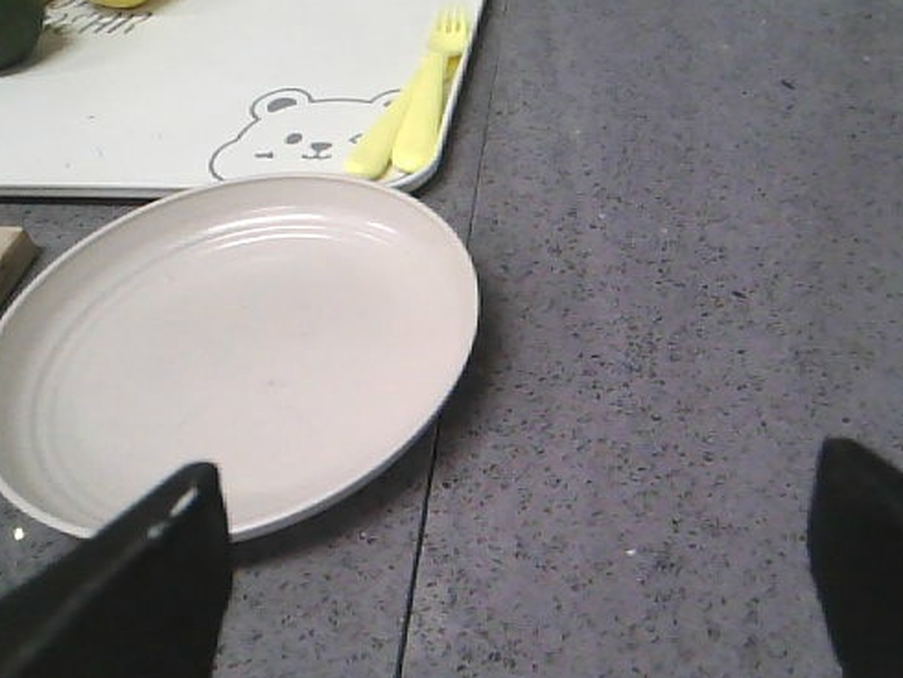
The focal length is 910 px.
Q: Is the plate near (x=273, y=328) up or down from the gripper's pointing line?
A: down
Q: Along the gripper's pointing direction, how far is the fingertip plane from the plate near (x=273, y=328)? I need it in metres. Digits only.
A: 0.266
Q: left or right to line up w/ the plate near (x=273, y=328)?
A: left
